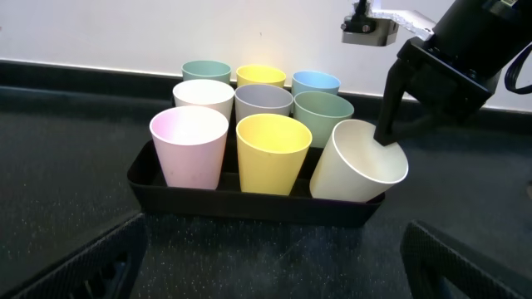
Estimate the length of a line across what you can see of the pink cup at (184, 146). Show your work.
Physical size ~ 6.7 cm
Edges: (153, 144), (225, 149)
Size in the image = sqrt((225 - 153)**2 + (149 - 144)**2) = 72 px
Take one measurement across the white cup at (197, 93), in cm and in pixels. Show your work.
Physical size ~ 7.7 cm
Edges: (174, 87), (232, 103)
Size in the image = sqrt((232 - 174)**2 + (103 - 87)**2) = 60 px
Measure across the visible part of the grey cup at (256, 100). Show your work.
Physical size ~ 7.9 cm
Edges: (234, 104), (293, 96)
Size in the image = sqrt((293 - 234)**2 + (104 - 96)**2) = 60 px
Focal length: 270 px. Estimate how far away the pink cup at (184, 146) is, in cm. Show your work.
Distance from the camera = focal length * physical size / size in the image = 270 * 6.7 / 72 = 25.1 cm
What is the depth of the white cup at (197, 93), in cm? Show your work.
Distance from the camera = focal length * physical size / size in the image = 270 * 7.7 / 60 = 34.6 cm
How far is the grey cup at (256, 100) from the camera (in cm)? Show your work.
Distance from the camera = focal length * physical size / size in the image = 270 * 7.9 / 60 = 35.5 cm
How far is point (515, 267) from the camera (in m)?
0.27
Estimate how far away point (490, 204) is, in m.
0.35
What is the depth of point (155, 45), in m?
0.51
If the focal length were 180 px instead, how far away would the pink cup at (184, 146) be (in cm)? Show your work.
Distance from the camera = focal length * physical size / size in the image = 180 * 6.7 / 72 = 16.8 cm
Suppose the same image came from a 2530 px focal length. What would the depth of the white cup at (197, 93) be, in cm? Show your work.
Distance from the camera = focal length * physical size / size in the image = 2530 * 7.7 / 60 = 324.7 cm
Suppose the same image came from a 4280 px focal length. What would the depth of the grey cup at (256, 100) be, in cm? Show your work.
Distance from the camera = focal length * physical size / size in the image = 4280 * 7.9 / 60 = 563.5 cm
